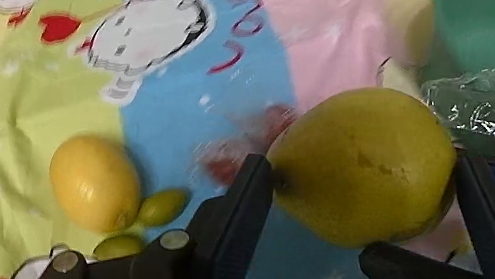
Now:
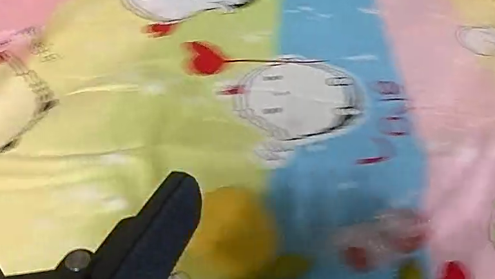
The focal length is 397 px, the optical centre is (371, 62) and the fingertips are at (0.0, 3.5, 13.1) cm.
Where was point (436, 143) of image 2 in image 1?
[295, 30]
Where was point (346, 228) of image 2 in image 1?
[207, 142]
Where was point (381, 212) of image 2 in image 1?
[243, 114]
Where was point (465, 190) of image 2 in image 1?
[336, 70]
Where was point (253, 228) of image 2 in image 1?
[109, 170]
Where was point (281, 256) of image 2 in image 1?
[145, 191]
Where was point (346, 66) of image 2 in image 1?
out of view
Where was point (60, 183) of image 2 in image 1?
out of view
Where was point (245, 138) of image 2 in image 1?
[95, 85]
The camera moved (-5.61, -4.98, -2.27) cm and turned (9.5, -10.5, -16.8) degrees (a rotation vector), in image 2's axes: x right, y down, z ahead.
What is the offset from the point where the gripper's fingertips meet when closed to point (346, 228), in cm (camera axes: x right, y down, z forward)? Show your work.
Match in image 1: (207, 142)
Lens distortion: too large to triangulate
Estimated depth ≈ 26.0 cm
Right of the camera ≈ -1.7 cm
Down from the camera ≈ 11.6 cm
Offset = (right, down, depth) - fingertips = (-1.7, 11.6, 26.0) - (0.0, 3.5, 13.1) = (-1.7, 8.1, 12.9) cm
If I closed now, would that point be between the fingertips? no
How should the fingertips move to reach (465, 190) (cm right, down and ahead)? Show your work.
Match in image 1: (336, 70)
Lens distortion: too large to triangulate
Estimated depth ≈ 30.1 cm
Right of the camera ≈ 7.6 cm
Down from the camera ≈ 10.3 cm
Offset = (right, down, depth) - fingertips = (7.6, 10.3, 30.1) - (0.0, 3.5, 13.1) = (7.6, 6.8, 17.0) cm
If I closed now, would that point be between the fingertips? no
